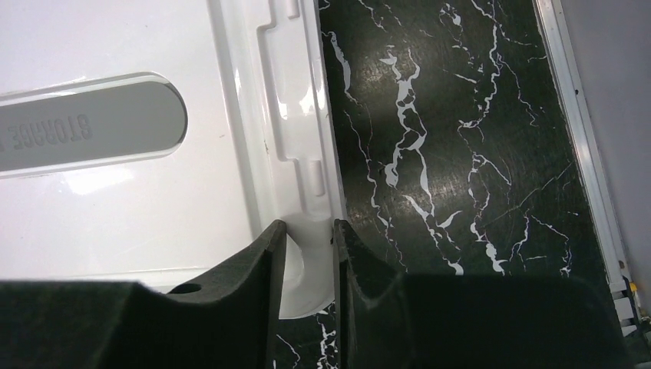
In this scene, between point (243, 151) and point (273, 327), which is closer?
point (273, 327)

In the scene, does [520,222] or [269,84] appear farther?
[520,222]

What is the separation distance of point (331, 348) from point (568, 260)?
23.6cm

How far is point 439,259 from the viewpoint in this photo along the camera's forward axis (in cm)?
30.3

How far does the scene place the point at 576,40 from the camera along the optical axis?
0.801ft

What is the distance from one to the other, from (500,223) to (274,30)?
9.76 inches

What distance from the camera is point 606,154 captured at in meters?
0.257

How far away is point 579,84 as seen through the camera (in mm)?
251

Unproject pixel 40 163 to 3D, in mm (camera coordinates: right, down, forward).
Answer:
(-145, -12, 167)

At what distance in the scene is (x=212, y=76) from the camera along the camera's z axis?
145 millimetres

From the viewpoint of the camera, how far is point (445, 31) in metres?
0.258

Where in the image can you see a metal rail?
[583, 146]

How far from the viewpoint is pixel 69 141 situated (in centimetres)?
16.2

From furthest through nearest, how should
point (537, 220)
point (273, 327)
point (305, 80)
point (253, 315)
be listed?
point (537, 220) → point (305, 80) → point (273, 327) → point (253, 315)

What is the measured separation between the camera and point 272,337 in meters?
0.104

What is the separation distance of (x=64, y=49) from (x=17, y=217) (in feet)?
0.303

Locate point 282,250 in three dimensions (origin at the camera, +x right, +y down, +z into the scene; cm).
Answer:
(-1.7, 2.4, 12.9)

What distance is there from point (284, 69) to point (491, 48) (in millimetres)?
197

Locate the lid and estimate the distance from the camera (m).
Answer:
[114,207], 0.165 m
